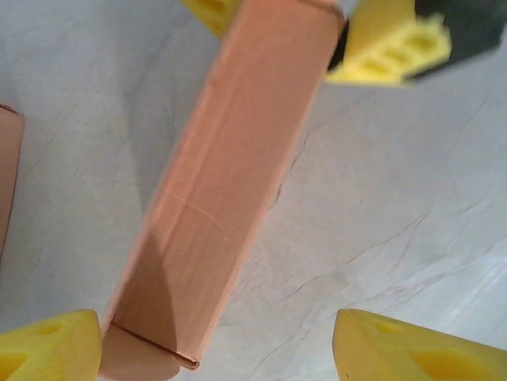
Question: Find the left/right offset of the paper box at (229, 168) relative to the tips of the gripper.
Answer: About 5mm to the right.

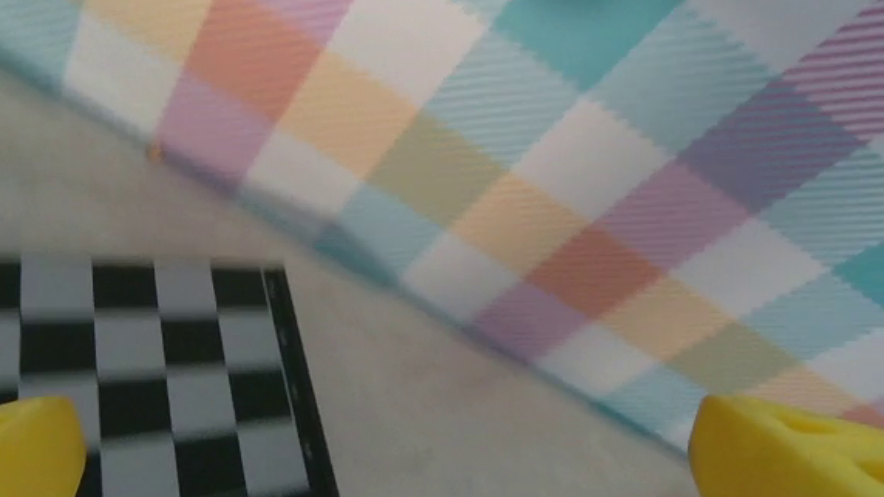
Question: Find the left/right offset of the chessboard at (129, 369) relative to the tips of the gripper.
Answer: About 151mm to the left.

